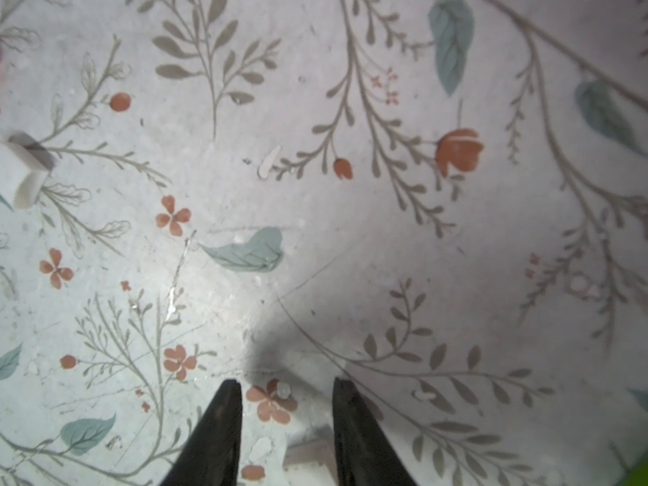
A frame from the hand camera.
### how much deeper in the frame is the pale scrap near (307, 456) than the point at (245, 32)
25 mm

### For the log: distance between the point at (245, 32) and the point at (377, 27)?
37 mm

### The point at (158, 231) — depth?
97 mm

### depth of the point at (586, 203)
85 mm

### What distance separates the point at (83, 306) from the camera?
105 mm

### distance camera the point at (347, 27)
81 mm

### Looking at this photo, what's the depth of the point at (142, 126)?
90 mm

